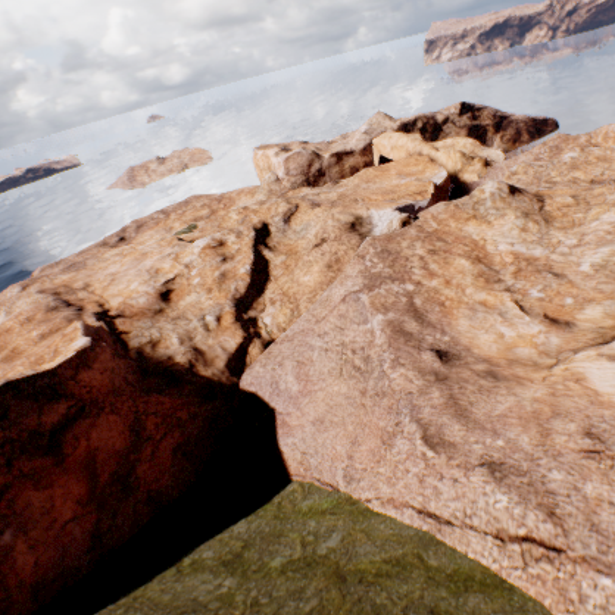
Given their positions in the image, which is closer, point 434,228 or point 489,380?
point 489,380

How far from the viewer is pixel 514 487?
15.5 m

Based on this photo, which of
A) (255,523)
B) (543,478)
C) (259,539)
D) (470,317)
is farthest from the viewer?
(470,317)

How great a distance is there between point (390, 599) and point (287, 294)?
24.9 metres

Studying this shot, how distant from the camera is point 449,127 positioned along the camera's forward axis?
73748 mm

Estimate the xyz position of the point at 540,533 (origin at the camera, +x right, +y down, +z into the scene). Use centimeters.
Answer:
(694, 656, 1433)

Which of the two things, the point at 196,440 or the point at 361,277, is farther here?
the point at 361,277

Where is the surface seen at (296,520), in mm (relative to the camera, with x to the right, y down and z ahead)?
(-280, 7793, 19063)

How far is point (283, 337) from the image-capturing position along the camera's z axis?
104 feet

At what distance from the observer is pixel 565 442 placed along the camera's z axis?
1639cm

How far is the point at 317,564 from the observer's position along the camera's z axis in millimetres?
16143

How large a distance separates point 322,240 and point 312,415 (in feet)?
56.6

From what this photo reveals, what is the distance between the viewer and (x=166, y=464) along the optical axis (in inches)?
918

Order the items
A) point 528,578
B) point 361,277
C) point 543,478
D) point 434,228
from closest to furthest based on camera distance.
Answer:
point 528,578 < point 543,478 < point 361,277 < point 434,228

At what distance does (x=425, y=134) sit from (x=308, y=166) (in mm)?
21197

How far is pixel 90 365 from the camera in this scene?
22.7 metres

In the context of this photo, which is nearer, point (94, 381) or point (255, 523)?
point (255, 523)

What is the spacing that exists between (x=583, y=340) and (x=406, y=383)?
8759 mm

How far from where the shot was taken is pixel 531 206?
1322 inches

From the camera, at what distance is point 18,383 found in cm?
1945

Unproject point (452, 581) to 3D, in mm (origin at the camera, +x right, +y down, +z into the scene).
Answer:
(4293, 7824, 14543)

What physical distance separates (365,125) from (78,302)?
54305 millimetres

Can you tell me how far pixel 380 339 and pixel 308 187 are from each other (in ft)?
154
